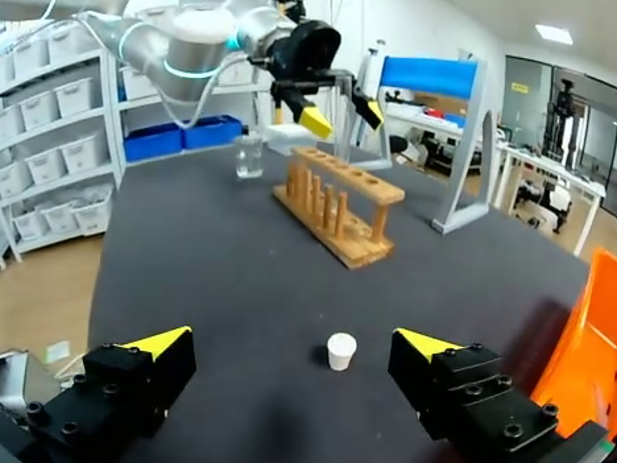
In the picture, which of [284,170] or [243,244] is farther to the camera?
[284,170]

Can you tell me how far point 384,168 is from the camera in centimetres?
66.0

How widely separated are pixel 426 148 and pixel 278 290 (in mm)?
3535

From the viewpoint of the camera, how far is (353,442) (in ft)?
0.481

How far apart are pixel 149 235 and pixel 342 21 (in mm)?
3006

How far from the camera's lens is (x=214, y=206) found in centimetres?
45.3

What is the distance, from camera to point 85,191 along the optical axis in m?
1.628

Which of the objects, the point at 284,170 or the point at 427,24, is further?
the point at 427,24

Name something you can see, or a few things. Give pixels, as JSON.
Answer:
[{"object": "glass beaker", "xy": [249, 157]}]

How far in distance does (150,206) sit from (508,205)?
10.698 ft

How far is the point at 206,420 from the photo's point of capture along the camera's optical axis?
15.5 cm

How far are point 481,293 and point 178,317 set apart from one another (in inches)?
12.98

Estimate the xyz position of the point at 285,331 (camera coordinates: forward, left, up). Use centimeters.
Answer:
(23.6, 2.0, -8.9)

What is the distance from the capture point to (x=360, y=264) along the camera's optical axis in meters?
0.318

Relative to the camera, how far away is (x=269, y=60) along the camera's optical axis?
1.134 ft

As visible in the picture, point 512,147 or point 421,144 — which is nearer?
point 512,147

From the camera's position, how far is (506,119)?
4.402 metres

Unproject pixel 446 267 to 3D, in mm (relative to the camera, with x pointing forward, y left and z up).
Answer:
(318, -174, -44)
